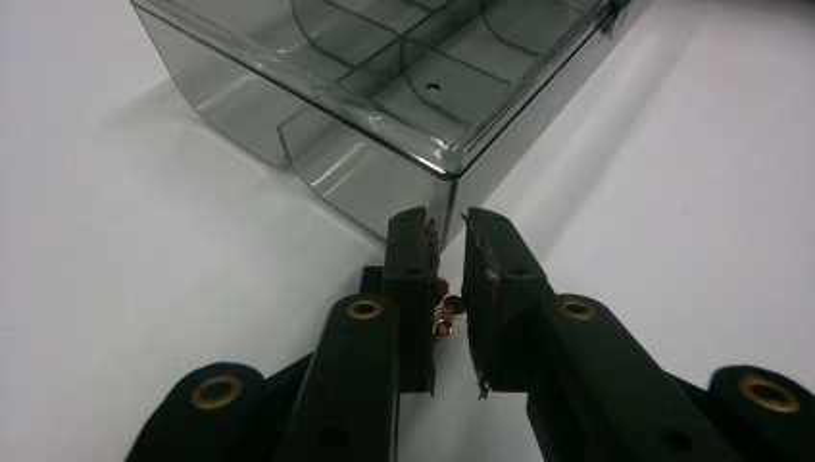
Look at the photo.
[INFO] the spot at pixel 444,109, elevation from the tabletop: 0.0 inches
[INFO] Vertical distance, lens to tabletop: 4.5 inches
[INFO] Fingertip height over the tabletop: 0.7 inches
